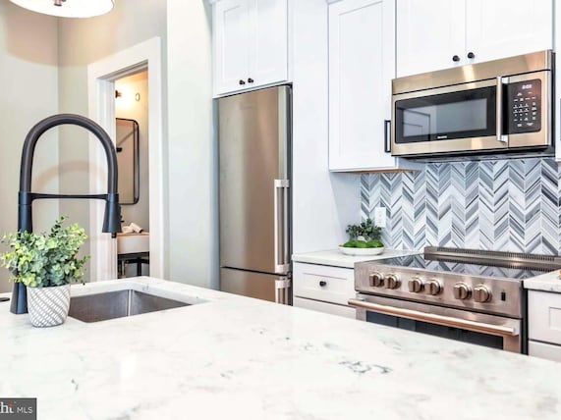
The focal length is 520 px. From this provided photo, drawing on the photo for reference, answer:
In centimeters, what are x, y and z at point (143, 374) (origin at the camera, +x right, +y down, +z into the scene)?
(-25, 30, 95)

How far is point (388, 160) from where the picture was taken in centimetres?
281

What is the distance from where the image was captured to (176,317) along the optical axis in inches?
54.7

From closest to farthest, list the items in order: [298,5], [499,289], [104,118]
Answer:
[499,289]
[298,5]
[104,118]

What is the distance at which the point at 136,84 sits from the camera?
508 centimetres

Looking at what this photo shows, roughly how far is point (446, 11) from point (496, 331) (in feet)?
5.04

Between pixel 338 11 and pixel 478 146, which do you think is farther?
pixel 338 11

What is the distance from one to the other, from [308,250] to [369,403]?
224cm

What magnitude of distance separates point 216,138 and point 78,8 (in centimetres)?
134

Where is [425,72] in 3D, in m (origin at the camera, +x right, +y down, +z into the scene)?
(0.74, -0.70, 2.62)

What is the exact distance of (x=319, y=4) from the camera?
3054mm

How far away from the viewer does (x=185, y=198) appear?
319cm

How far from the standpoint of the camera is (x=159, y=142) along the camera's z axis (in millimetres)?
3144

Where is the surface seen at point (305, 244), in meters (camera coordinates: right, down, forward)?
(0.14, 0.20, 3.02)

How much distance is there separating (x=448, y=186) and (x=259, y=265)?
119 cm

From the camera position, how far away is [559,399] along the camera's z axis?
2.65 ft

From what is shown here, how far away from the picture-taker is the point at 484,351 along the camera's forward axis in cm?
106

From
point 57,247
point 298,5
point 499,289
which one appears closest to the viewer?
point 57,247

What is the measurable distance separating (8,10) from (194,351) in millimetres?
3782

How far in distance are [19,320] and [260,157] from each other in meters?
1.85

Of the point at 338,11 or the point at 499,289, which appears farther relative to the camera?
the point at 338,11

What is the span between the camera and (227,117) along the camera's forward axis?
128 inches
